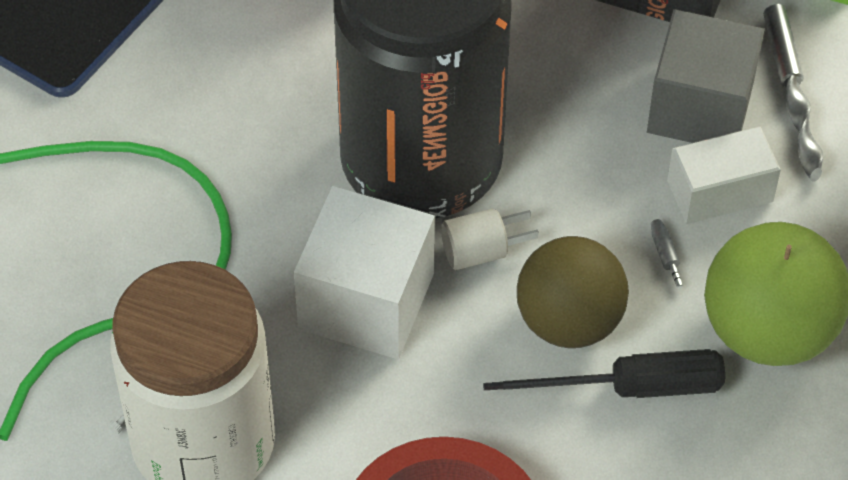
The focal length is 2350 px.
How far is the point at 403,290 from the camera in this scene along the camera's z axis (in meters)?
1.157

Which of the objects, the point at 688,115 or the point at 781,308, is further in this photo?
the point at 688,115

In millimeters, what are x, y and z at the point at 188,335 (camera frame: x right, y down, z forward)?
(-107, 43, 1069)

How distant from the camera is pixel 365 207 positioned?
1183mm

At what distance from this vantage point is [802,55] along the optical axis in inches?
51.43

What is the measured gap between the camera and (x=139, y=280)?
1.085 meters

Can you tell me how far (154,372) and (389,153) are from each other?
20.0cm

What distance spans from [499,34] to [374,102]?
2.83 inches

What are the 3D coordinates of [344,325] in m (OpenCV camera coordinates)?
(-0.040, 0.043, 1.189)

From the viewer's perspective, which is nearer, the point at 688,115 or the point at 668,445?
the point at 668,445

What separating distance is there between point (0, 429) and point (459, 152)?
26.9 centimetres

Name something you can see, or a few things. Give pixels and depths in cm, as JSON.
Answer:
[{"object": "ball", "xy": [572, 292], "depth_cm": 115.9}, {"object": "cube", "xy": [703, 78], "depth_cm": 123.5}]

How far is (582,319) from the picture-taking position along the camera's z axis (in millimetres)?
1163

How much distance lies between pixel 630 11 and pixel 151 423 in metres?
0.398

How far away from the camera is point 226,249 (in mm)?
1228

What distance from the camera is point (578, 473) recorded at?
3.817 feet

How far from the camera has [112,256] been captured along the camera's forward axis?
1.232 metres

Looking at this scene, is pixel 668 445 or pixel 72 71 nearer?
pixel 668 445
